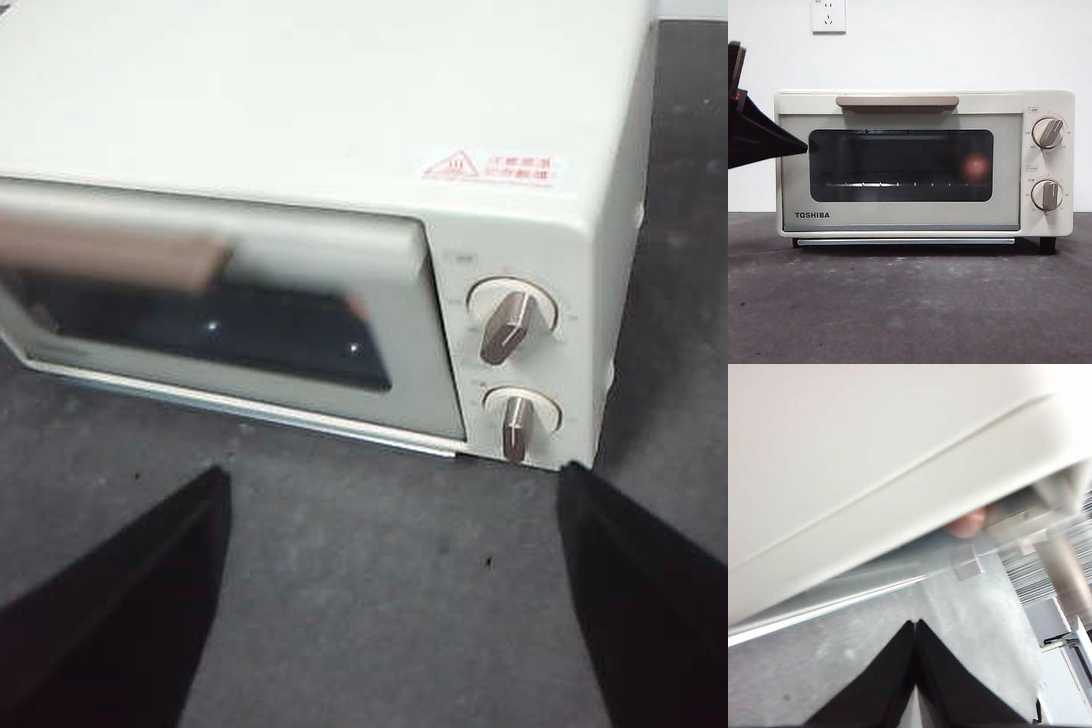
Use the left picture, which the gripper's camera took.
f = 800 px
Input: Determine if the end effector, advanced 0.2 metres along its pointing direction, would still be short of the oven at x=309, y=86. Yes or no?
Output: Yes.
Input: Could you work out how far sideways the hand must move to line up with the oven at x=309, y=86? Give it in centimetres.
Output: Estimate: 3.8 centimetres left.
